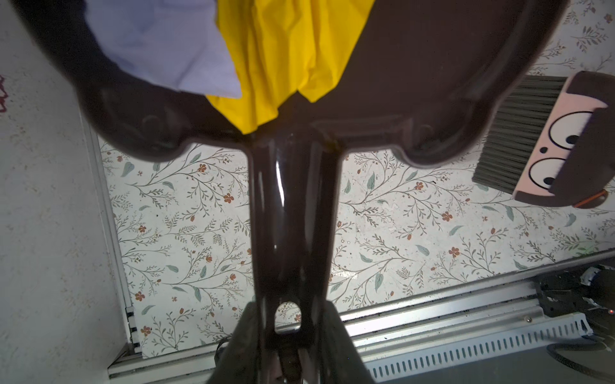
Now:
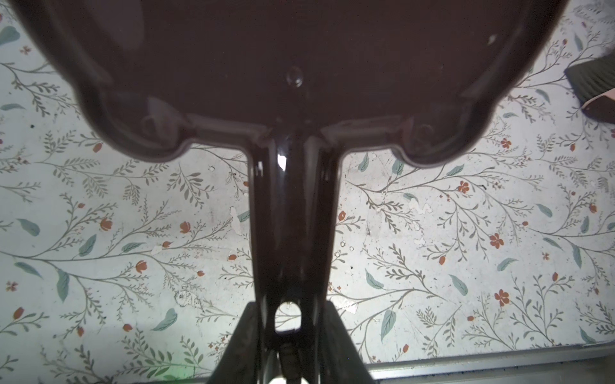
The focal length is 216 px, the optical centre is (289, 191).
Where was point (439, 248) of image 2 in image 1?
[406, 230]
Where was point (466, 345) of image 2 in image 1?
[432, 285]
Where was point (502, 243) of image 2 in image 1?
[451, 217]
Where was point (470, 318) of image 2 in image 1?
[432, 268]
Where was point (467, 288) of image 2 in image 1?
[429, 251]
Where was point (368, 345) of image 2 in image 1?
[368, 295]
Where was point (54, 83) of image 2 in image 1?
[159, 187]
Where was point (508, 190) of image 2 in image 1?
[452, 180]
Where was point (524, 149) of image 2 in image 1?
hidden
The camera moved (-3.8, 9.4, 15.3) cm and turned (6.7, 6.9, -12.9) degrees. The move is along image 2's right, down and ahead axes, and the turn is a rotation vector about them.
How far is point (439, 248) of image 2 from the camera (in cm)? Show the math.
In image 1: (406, 230)
Lens distortion: small
Corrected for the turn = (406, 230) rotated by (-6.7, -6.9, 12.9) degrees = (364, 276)
Shift in x = 364 - 439 = -75 px
Pixels from centre = 364 - 289 = 75 px
Depth = (focal length × move right - pixels from centre × move ahead) / shift = (216 × (-3.8) - 75 × 15.3) / (-75) = (-820.8 - 1147.5) / (-75) = -1968.3 / (-75) = 26.2 cm
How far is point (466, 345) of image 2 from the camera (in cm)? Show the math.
In image 1: (432, 285)
Lens distortion: small, but non-square pixels can throw off triangulation
Depth ≈ 25.3 cm
